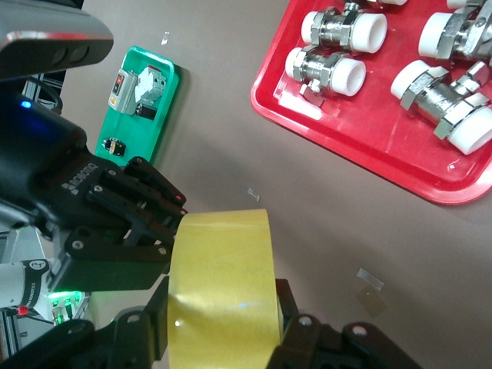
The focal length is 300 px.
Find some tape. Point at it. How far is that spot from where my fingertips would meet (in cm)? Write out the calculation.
Where the fingertips would meet: at (228, 294), depth ~ 16.4 cm
Tape: at (223, 305), depth ~ 12.8 cm
Ahead = object depth - fingertip depth = 12.8 - 16.4 = -3.6 cm
Right of the fingertips ~ 0.0 cm
Down from the fingertips ~ -0.8 cm
Total distance = sqrt(ahead**2 + right**2 + down**2) = sqrt((-3.6)**2 + 0.0**2 + (-0.8)**2) = 3.7 cm
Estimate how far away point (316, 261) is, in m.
0.396
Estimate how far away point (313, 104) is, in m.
0.420
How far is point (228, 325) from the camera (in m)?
0.126
